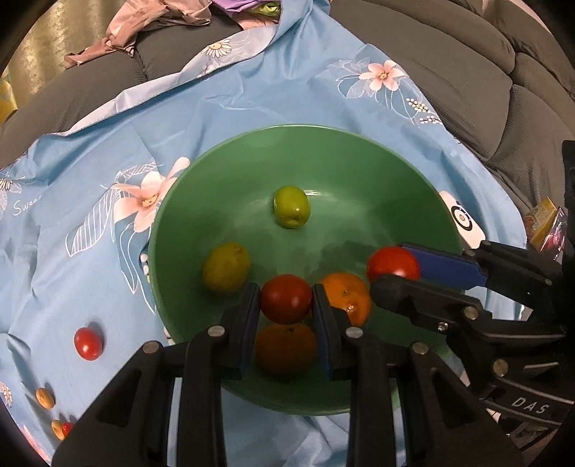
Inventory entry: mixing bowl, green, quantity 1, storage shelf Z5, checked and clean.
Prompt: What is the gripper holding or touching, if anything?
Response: A small red tomato

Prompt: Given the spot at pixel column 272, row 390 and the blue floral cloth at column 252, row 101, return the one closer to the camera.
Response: spot at pixel column 272, row 390

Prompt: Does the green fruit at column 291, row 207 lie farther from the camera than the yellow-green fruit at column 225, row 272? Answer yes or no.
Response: yes

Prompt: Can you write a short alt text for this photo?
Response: A black robotic gripper works over a green bowl on a blue floral cloth.

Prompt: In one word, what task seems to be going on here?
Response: Sorting

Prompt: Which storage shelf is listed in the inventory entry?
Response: Shelf Z5

